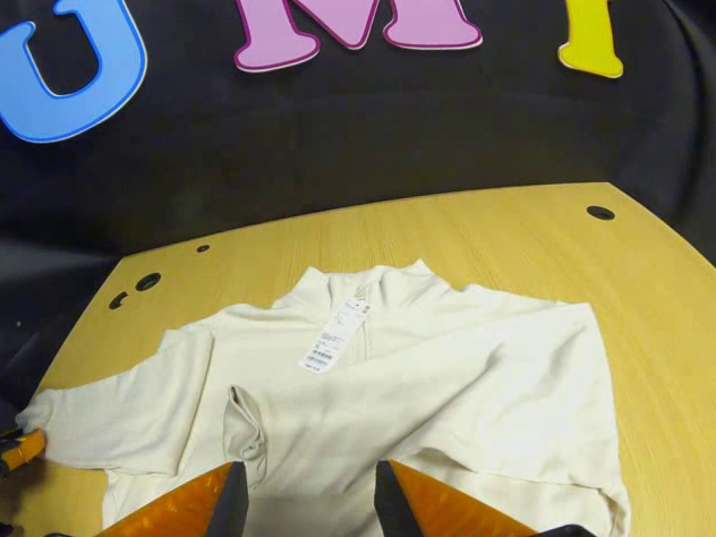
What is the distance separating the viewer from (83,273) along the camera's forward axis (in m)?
0.65

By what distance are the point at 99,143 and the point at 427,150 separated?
0.55 metres

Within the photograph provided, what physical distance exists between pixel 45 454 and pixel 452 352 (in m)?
0.53

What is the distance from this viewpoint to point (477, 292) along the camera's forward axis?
422 millimetres

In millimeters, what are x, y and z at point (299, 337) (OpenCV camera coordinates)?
(-68, 91, 416)

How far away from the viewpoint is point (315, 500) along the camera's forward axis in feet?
0.77

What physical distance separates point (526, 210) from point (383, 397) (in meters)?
0.50

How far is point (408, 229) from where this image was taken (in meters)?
0.61

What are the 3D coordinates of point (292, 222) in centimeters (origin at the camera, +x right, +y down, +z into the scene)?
(-12.4, -10.3, 69.9)

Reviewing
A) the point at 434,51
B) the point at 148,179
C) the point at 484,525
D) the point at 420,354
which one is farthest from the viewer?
the point at 148,179

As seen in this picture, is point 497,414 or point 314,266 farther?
point 314,266

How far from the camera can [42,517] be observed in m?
0.19

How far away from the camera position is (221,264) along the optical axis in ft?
1.99

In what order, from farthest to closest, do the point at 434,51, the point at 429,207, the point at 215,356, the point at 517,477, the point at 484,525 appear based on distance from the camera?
the point at 429,207 > the point at 434,51 > the point at 215,356 > the point at 517,477 > the point at 484,525

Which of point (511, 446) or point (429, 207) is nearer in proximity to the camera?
point (511, 446)

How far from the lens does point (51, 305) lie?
23.36 inches

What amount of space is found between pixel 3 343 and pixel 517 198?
1162mm

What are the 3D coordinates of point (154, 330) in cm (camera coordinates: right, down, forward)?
(-30.5, 10.0, 47.7)

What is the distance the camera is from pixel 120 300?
56.8 cm

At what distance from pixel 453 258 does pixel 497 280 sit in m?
0.08

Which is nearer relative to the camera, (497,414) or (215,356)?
(497,414)

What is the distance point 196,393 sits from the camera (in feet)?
1.13

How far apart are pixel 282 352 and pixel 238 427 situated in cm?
12.8
